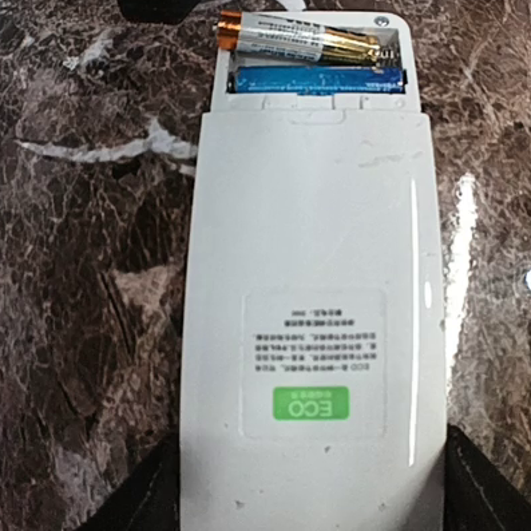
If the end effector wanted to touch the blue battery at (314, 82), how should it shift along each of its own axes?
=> right: 1 millimeter / up: 71 millimeters / forward: 52 millimeters
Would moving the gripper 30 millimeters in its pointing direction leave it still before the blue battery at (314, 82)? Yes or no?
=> yes
